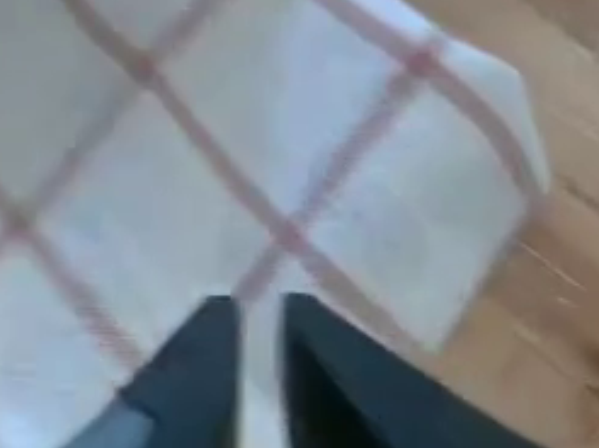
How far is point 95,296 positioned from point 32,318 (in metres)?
0.019

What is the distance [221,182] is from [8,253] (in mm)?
66

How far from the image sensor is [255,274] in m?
0.232

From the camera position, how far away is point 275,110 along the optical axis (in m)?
0.242

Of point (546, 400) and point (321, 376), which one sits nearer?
point (321, 376)

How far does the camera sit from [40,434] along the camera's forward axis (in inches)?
8.32

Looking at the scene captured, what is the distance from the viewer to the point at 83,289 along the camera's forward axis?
220 mm

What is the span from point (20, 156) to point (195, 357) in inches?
6.33

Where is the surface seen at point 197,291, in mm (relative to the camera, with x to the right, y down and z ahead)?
(-30, 20, 227)

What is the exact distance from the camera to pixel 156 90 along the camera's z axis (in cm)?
23.4

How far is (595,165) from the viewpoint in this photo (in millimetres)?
262

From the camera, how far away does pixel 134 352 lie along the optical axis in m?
0.221

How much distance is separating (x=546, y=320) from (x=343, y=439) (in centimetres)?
18.8

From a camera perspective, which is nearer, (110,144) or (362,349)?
(362,349)

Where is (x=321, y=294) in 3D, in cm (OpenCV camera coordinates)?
(0.6, 2.1, 23.5)

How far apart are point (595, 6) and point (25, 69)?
7.32 inches

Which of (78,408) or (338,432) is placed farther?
(78,408)

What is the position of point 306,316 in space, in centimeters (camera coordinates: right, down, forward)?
(0.1, 1.1, 9.8)

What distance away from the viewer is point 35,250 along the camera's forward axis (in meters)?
0.219

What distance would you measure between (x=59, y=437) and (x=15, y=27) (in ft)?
0.399

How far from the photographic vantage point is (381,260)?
24.1cm
